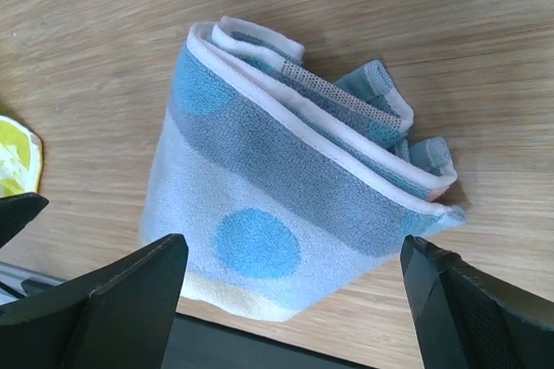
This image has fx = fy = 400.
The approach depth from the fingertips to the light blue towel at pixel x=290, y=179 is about 34 mm.
